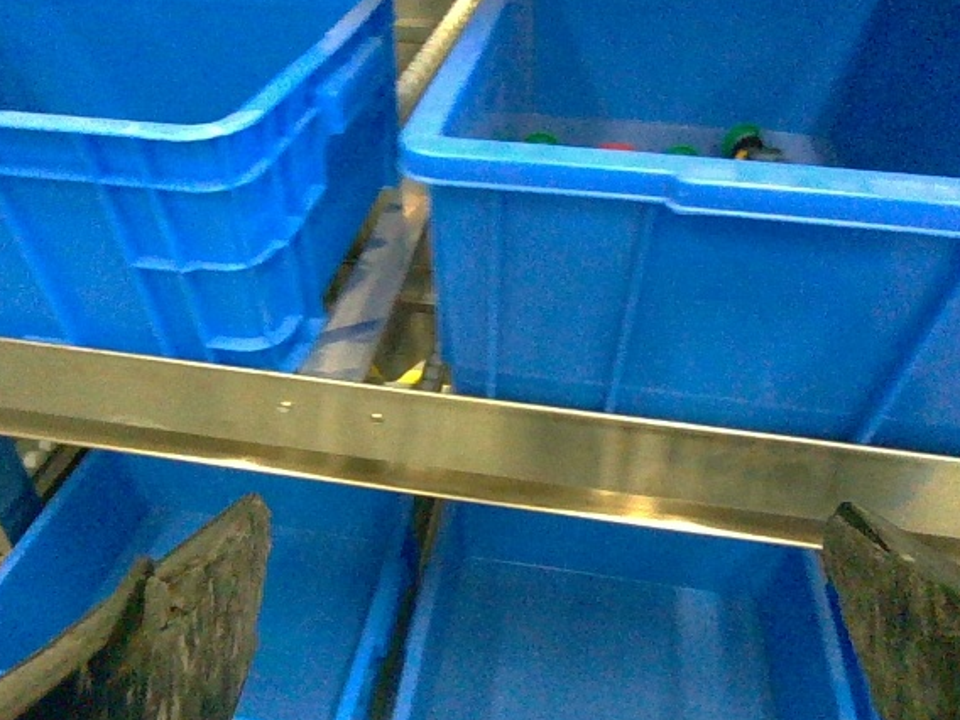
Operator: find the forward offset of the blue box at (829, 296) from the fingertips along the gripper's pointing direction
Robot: 0.204 metres
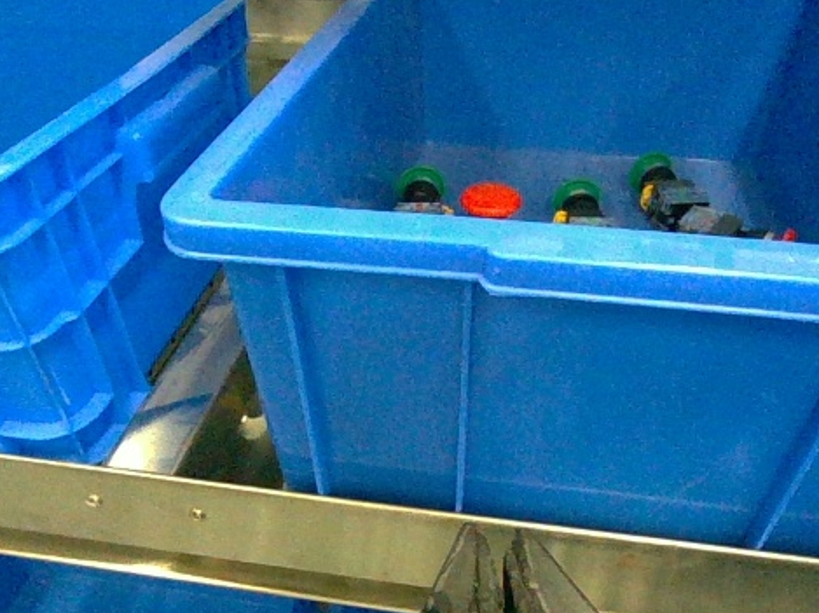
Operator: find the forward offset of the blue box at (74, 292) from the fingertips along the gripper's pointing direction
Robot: 0.240 metres
